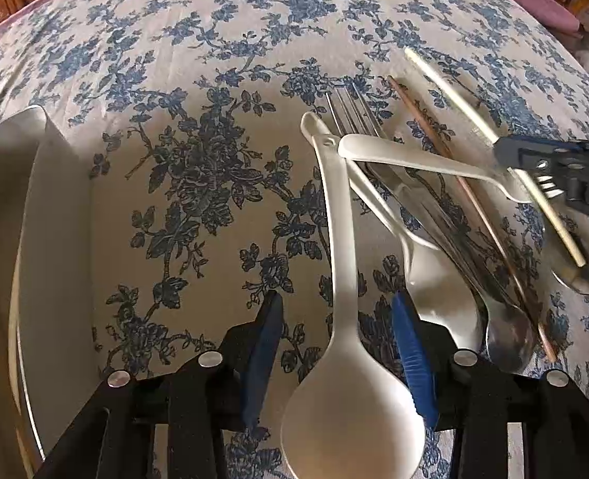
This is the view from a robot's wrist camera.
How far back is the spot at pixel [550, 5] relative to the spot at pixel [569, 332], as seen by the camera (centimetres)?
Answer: 40.3 centimeters
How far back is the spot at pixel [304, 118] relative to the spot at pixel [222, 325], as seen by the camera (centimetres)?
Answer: 4.2 centimeters
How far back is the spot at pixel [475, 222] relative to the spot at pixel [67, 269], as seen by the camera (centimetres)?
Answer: 3.5 centimeters
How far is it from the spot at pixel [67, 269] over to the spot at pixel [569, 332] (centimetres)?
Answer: 26.7 centimeters
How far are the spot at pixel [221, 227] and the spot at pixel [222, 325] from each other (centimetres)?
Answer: 4.7 centimeters
